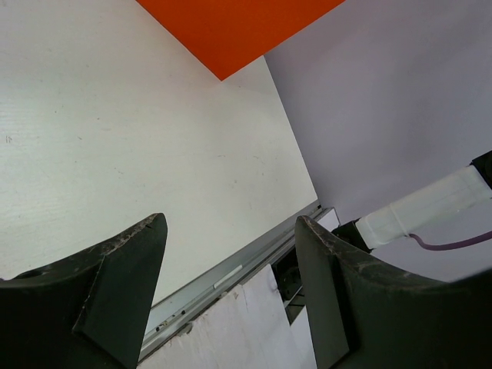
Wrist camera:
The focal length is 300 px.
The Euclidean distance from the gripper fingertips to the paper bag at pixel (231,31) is 44.9 cm.
